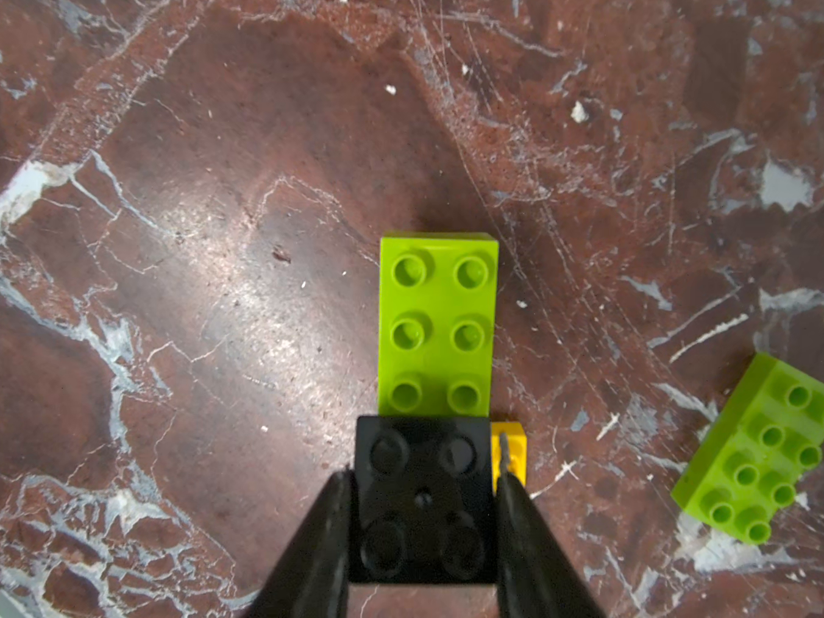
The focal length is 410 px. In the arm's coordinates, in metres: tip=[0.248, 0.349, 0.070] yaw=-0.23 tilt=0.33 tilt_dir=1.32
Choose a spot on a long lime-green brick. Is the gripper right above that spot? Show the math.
Long lime-green brick: pixel (437, 325)
Going straight down, the gripper lands at: (424, 487)
Gap right in the picture ~ 0.003 m
Gap up in the picture ~ 0.031 m
Picture right, in the arm's axes = (cos(yaw), sin(yaw)) = (cos(-0.23), sin(-0.23)) = (0.974, -0.228)
Picture up, in the arm's axes = (-sin(yaw), cos(yaw)) = (0.228, 0.974)
Move = gap right * picture right + gap up * picture up = 0.003 * (0.974, -0.228) + 0.031 * (0.228, 0.974) = (0.010, 0.030) m
New position = tip + move = (0.248, 0.349) + (0.010, 0.030) = (0.258, 0.379) m
Distance to move = sqrt(0.010**2 + 0.030**2) = 0.032 m
Lined up (within 0.02 m)? 0.032 >= 0.02, so no
